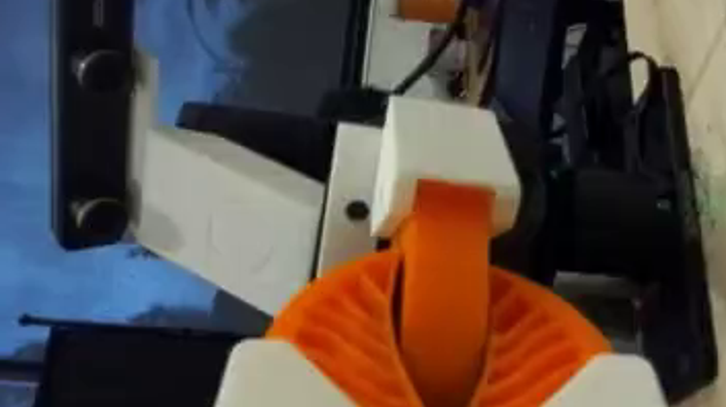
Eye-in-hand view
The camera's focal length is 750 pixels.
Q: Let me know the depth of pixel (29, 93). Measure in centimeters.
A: Maybe 221.9 centimeters.
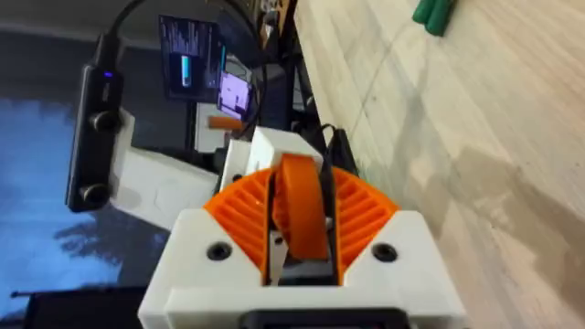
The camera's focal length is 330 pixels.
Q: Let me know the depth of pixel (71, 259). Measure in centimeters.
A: Maybe 180.5 centimeters.
